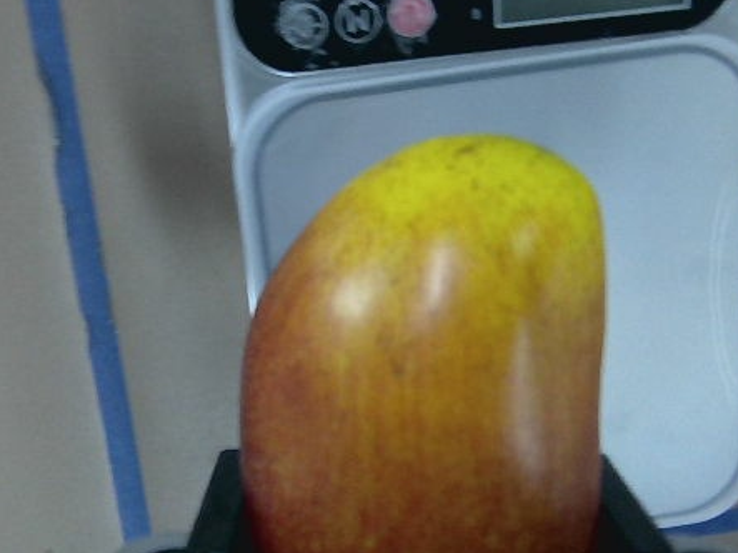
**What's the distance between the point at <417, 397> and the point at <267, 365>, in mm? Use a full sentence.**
The distance of the point at <417, 397> from the point at <267, 365> is about 26 mm.

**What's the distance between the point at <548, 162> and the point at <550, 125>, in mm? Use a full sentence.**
The distance of the point at <548, 162> from the point at <550, 125> is about 103 mm.

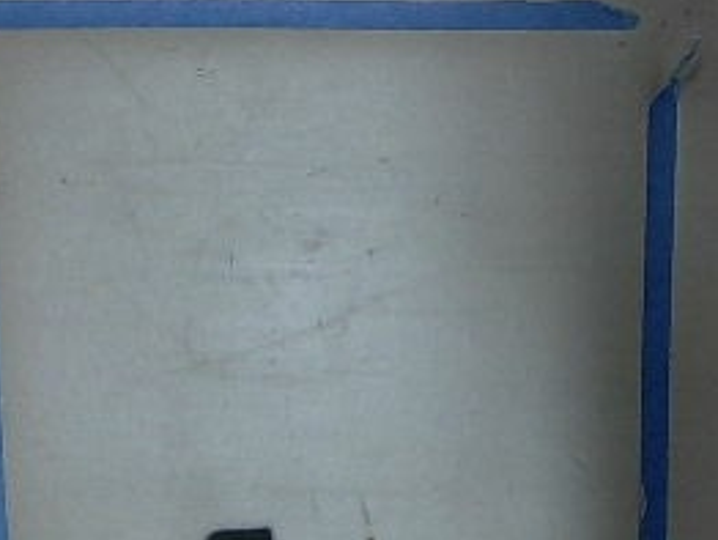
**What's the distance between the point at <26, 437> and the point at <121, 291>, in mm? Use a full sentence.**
The distance of the point at <26, 437> from the point at <121, 291> is about 65 mm.

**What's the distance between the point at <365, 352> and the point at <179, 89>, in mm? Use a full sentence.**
The distance of the point at <365, 352> from the point at <179, 89> is about 112 mm.

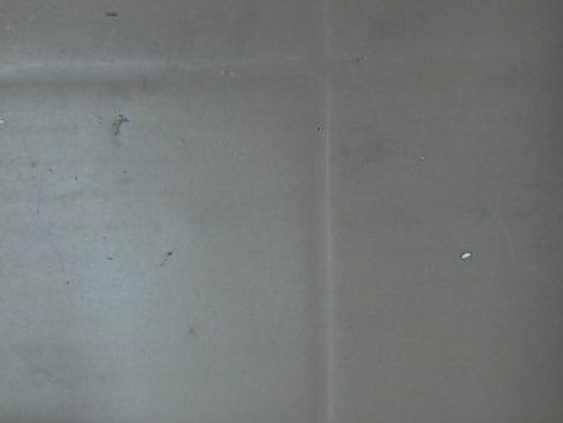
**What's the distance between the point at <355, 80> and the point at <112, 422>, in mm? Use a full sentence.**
The distance of the point at <355, 80> from the point at <112, 422> is about 261 mm.

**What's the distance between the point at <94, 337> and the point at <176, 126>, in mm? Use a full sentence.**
The distance of the point at <94, 337> from the point at <176, 126> is about 141 mm.

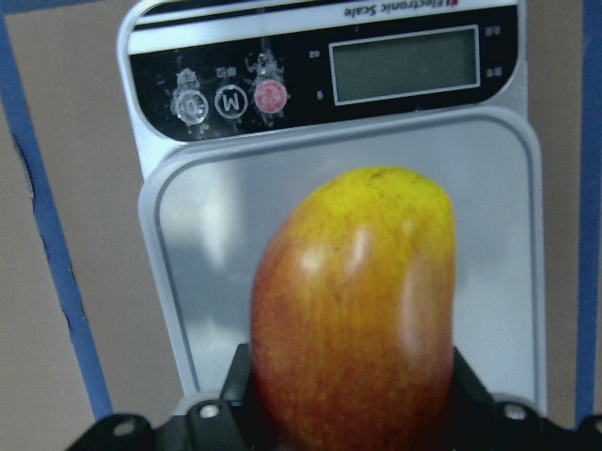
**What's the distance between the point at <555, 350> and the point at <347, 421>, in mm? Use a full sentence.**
The distance of the point at <555, 350> from the point at <347, 421> is about 167 mm.

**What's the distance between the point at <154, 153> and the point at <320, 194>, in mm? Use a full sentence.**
The distance of the point at <154, 153> from the point at <320, 194> is about 84 mm.

